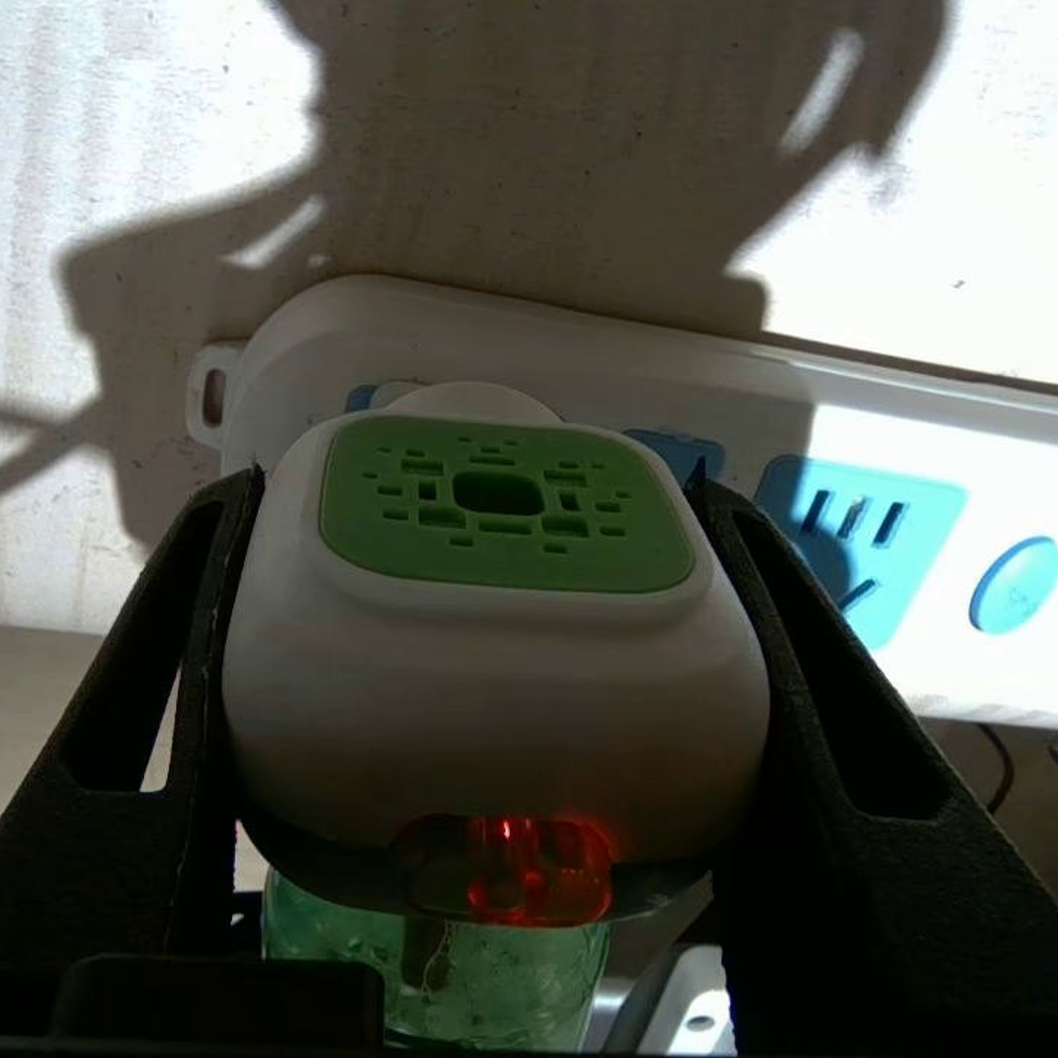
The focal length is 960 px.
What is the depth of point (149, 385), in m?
0.174
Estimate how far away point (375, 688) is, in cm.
8.0
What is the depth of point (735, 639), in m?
0.084
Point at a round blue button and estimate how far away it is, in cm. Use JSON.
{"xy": [1021, 578], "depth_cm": 15.7}
